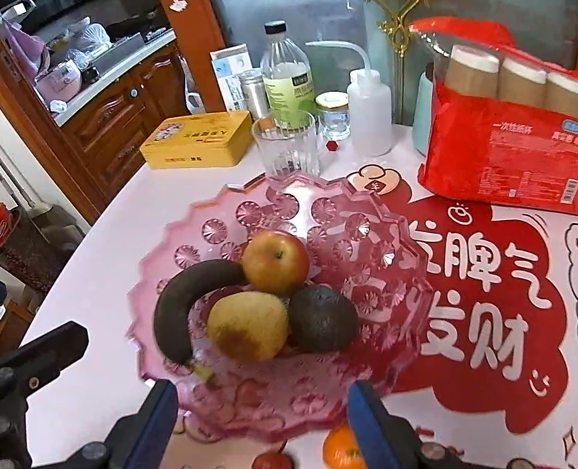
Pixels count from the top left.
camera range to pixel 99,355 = 0.332 m
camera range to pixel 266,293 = 0.284 m
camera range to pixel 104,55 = 1.165 m
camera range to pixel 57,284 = 0.428 m
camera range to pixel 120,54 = 1.250 m
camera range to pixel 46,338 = 0.102 m
